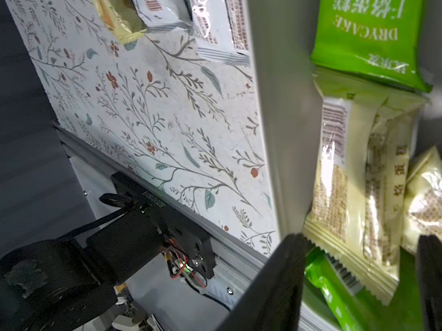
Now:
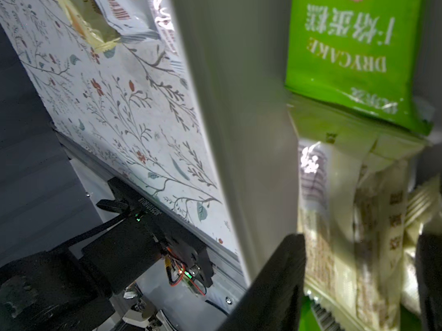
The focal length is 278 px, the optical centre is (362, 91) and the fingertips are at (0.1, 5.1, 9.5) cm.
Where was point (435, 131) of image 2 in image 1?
[434, 93]
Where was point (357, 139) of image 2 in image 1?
[372, 97]
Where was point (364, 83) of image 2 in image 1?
[380, 49]
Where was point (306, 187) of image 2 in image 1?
[327, 139]
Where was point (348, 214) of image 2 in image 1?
[362, 157]
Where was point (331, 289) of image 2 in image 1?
[341, 232]
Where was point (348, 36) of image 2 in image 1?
[367, 13]
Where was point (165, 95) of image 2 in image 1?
[183, 83]
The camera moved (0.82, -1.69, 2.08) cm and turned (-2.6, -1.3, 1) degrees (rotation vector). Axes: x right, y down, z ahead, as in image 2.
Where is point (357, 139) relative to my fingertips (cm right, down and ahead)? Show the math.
In image 1: (372, 97)
Lens distortion: small
With the camera's turn undone = (372, 97) rotated by (2.6, 1.3, -1) degrees = (378, 84)
Parallax in y = 84 - 139 = -55 px
Pixels from centre = 84 - 91 = -7 px
Depth = (focal length * move down - pixels from centre * move ahead) / parallax = (278 * (-1.69) - (-7) * 2.08) / (-55) = (-469.82 - (-14.56)) / (-55) = -455.26 / (-55) = 8.3 cm
Right of the camera = (x - centre x) * depth / focal length = (357 - 362) * 8.3 / 278 = -0.1 cm
Down from the camera = (y - centre y) * depth / focal length = (139 - 91) * 8.3 / 278 = 1.4 cm
Offset = (right, down, depth) - fingertips = (-0.1, 1.4, 8.3) - (0.1, 5.1, 9.5) = (-0.2, -3.7, -1.2) cm
Between the fingers? no
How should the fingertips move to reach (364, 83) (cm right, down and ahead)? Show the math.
In image 1: (380, 49)
Lens distortion: small
With the camera's turn undone = (380, 49) rotated by (2.6, 1.3, -1) degrees = (386, 36)
Parallax in y = 36 - 83 = -47 px
Pixels from centre = 36 - 91 = -55 px
Depth = (focal length * move down - pixels from centre * move ahead) / parallax = (278 * (-1.69) - (-55) * 2.08) / (-47) = (-469.82 - (-114.4)) / (-47) = -355.42 / (-47) = 7.6 cm
Right of the camera = (x - centre x) * depth / focal length = (364 - 362) * 7.6 / 278 = 0.1 cm
Down from the camera = (y - centre y) * depth / focal length = (83 - 91) * 7.6 / 278 = -0.2 cm
Offset = (right, down, depth) - fingertips = (0.1, -0.2, 7.6) - (0.1, 5.1, 9.5) = (0.0, -5.3, -1.9) cm
Between the fingers? no
